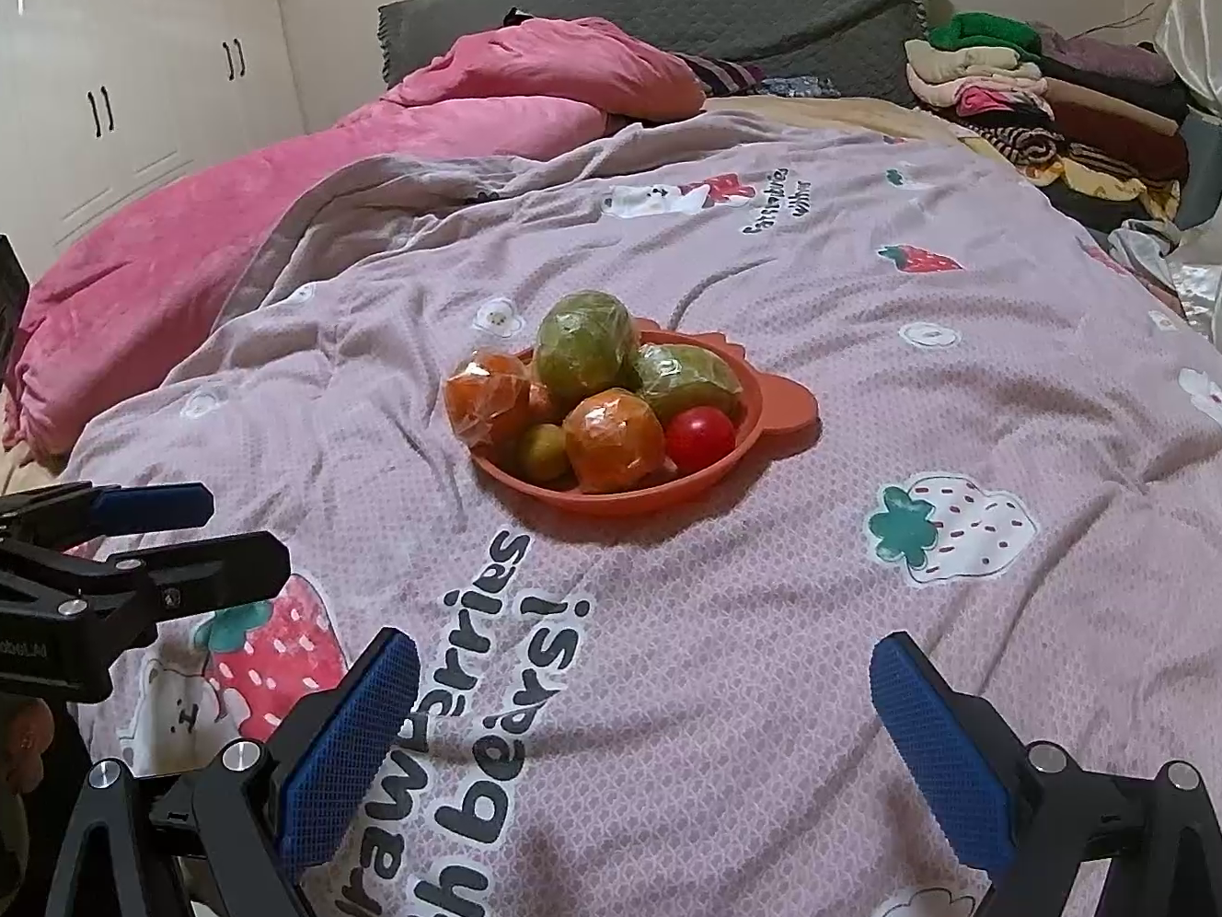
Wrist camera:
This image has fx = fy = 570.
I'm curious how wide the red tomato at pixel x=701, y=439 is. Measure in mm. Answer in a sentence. The width of the red tomato at pixel x=701, y=439 is 30 mm.
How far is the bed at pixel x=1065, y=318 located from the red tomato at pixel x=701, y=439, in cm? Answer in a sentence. Between the bed at pixel x=1065, y=318 and the red tomato at pixel x=701, y=439, the distance is 27.6 cm.
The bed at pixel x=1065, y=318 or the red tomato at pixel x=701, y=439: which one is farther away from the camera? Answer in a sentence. Of the bed at pixel x=1065, y=318 and the red tomato at pixel x=701, y=439, the one farther from the camera is the bed.
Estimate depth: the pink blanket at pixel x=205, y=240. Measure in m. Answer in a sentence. Measured from the camera, the pink blanket at pixel x=205, y=240 is 0.383 m away.
